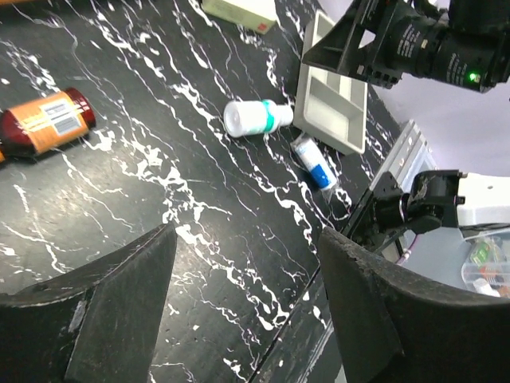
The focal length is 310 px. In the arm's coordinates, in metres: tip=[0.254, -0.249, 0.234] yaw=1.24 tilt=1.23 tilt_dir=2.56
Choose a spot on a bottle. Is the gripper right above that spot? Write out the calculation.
Bottle: pixel (245, 117)
Spot straight below the gripper: (127, 259)
Error right in the image ~ 0.114 m
Error up in the image ~ 0.180 m
Image right, in the arm's axes = (cos(yaw), sin(yaw)) = (cos(1.24), sin(1.24)) = (0.325, 0.946)
Image up, in the arm's axes = (-sin(yaw), cos(yaw)) = (-0.946, 0.325)
Move = error right * image right + error up * image up = 0.114 * (0.325, 0.946) + 0.180 * (-0.946, 0.325) = (-0.133, 0.166) m
Target = tip + move = (0.254, -0.249) + (-0.133, 0.166) = (0.121, -0.083) m
Length of the move = sqrt((-0.133)**2 + 0.166**2) = 0.213 m
Lined up (within 0.02 m)? 0.213 >= 0.02, so no
